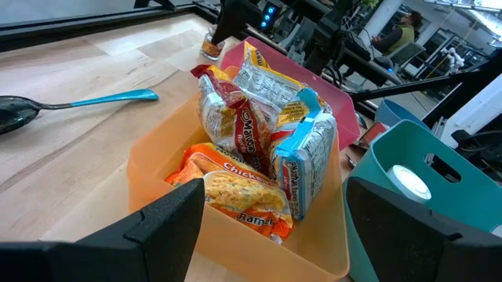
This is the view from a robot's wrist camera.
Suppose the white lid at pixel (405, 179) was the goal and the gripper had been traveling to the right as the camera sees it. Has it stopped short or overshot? stopped short
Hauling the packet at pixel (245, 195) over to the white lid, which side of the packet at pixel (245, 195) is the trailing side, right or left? left
